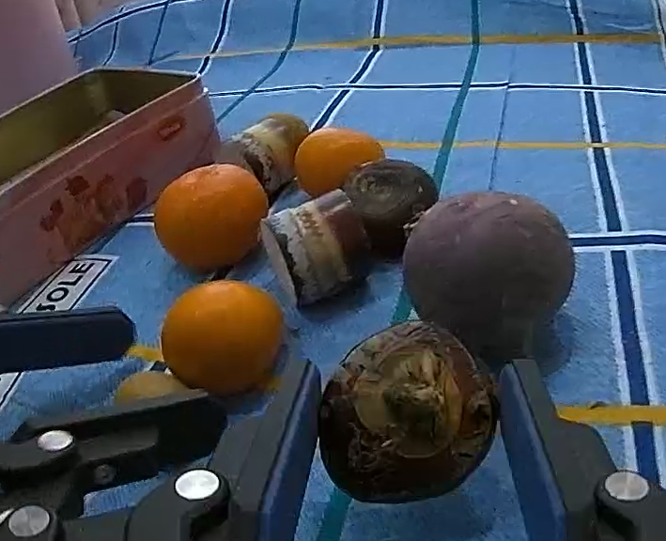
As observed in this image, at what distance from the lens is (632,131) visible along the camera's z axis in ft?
0.837

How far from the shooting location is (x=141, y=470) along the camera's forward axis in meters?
0.120

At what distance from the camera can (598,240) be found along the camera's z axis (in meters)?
0.196

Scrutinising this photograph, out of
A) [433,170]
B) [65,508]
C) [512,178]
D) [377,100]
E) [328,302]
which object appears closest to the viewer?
[65,508]

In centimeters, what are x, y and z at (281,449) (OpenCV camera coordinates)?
(-0.9, 3.0, 9.2)

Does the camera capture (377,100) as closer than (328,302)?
No

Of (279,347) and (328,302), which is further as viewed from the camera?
(328,302)

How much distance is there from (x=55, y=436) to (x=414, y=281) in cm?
10.5

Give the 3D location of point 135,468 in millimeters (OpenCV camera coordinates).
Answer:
(-45, 44, 119)

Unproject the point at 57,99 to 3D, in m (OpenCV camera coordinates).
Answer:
(-0.201, -0.118, 0.369)

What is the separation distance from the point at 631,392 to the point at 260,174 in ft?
0.589

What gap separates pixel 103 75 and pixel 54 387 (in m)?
0.270

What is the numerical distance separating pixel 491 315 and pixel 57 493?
0.116 meters

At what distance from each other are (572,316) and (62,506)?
0.152 metres

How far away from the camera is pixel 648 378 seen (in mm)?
144

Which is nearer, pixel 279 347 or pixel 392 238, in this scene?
pixel 279 347

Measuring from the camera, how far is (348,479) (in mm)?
117

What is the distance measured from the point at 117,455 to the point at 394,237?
129 millimetres

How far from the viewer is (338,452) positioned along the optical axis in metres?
0.116

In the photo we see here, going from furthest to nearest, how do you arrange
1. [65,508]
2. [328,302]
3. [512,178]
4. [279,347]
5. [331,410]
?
[512,178]
[328,302]
[279,347]
[331,410]
[65,508]

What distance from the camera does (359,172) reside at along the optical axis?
22.3 centimetres

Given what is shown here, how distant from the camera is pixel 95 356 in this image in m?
0.181

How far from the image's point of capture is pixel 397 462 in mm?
112
